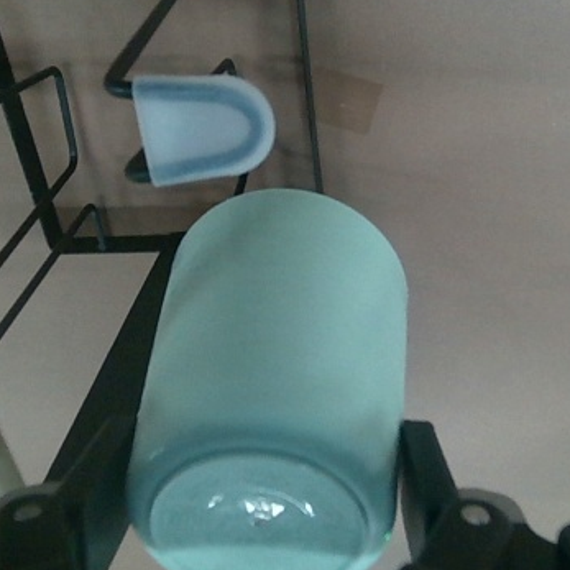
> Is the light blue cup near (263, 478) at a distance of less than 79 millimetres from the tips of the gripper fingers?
yes
